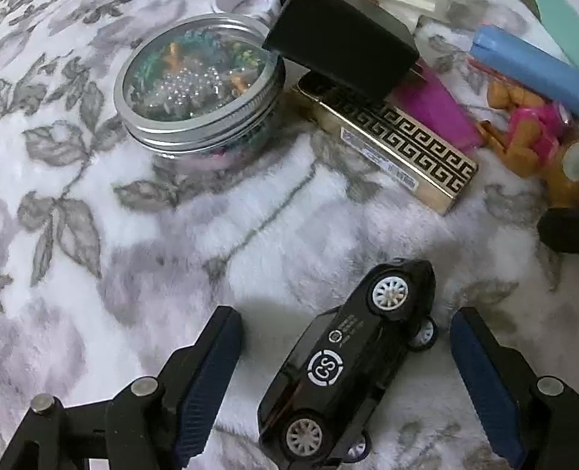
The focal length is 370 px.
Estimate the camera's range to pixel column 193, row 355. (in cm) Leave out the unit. 9.0
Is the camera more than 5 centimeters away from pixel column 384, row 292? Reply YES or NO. YES.
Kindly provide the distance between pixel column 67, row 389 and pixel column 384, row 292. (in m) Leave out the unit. 0.125
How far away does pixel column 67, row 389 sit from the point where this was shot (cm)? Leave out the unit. 12.0
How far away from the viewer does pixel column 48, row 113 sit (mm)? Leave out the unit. 172
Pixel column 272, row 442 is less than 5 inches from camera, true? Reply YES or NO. YES.
